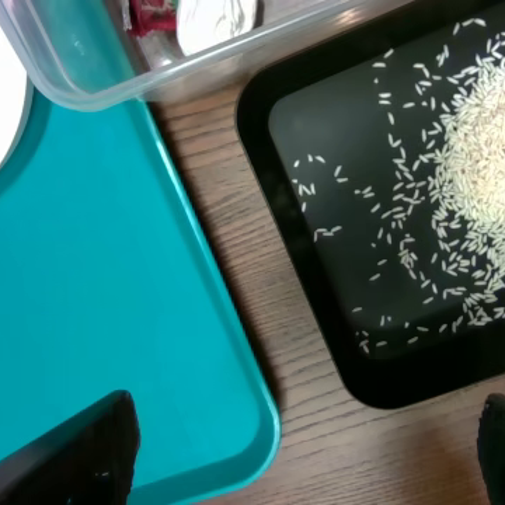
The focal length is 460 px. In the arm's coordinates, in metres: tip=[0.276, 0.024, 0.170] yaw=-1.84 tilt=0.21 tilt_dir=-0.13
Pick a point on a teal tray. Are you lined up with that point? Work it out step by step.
Teal tray: pixel (46, 300)
Going straight down, the gripper lands at: (316, 244)
Offset right in the image ≈ -0.166 m
Offset up in the image ≈ -0.040 m
Image right, in the arm's axes = (cos(yaw), sin(yaw)) = (cos(-1.84), sin(-1.84)) = (-0.266, -0.964)
Image up, in the arm's axes = (-sin(yaw), cos(yaw)) = (0.964, -0.266)
Move = offset right × image right + offset up × image up = -0.166 × (-0.266, -0.964) + (-0.040) × (0.964, -0.266) = (0.006, 0.171) m
New position = tip + move = (0.276, 0.024) + (0.006, 0.171) = (0.282, 0.195) m
Length of the move = √(0.006² + 0.171²) = 0.171 m
Lined up (within 0.02 m)? 0.171 ≥ 0.02, so no
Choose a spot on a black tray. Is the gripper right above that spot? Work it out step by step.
Black tray: pixel (299, 100)
Going straight down, the gripper lands at: (316, 244)
Offset right in the image ≈ -0.009 m
Offset up in the image ≈ 0.079 m
Image right, in the arm's axes = (cos(yaw), sin(yaw)) = (cos(-1.84), sin(-1.84)) = (-0.266, -0.964)
Image up, in the arm's axes = (-sin(yaw), cos(yaw)) = (0.964, -0.266)
Move = offset right × image right + offset up × image up = -0.009 × (-0.266, -0.964) + 0.079 × (0.964, -0.266) = (0.079, -0.012) m
New position = tip + move = (0.276, 0.024) + (0.079, -0.012) = (0.355, 0.012) m
Length of the move = √(0.079² + (-0.012)²) = 0.080 m
Lined up (within 0.02 m)? 0.080 ≥ 0.02, so no
